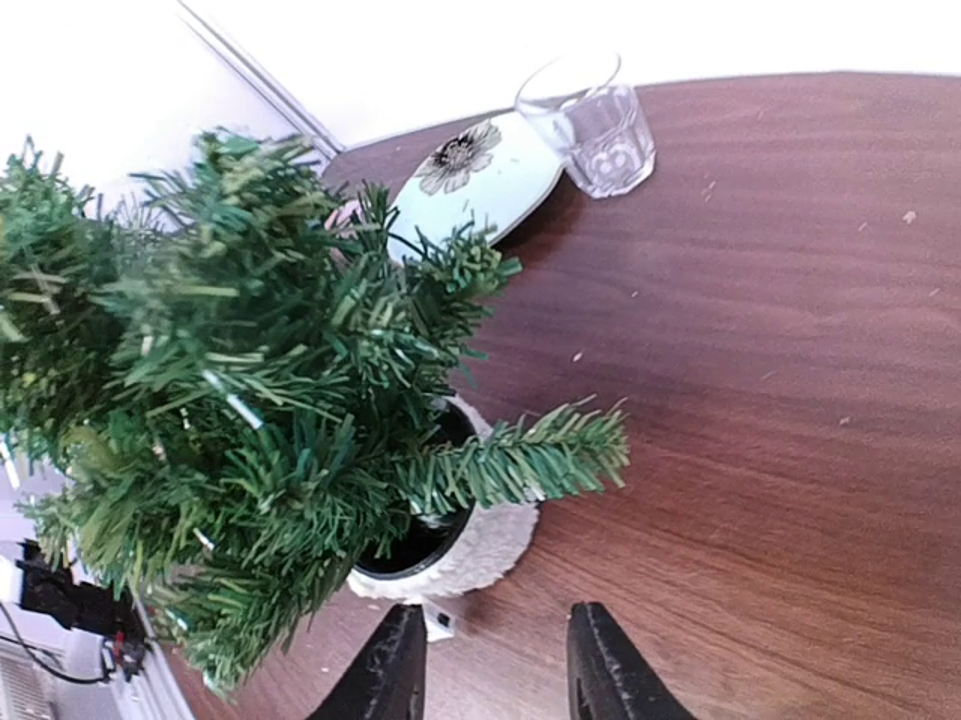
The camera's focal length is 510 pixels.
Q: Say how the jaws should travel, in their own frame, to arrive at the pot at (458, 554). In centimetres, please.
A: 1.5 cm to the left / 7.7 cm down / 9.7 cm forward
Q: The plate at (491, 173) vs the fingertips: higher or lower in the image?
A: Higher
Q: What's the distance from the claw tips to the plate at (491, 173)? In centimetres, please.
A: 42.5 cm
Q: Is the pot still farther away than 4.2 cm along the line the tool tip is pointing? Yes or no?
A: Yes
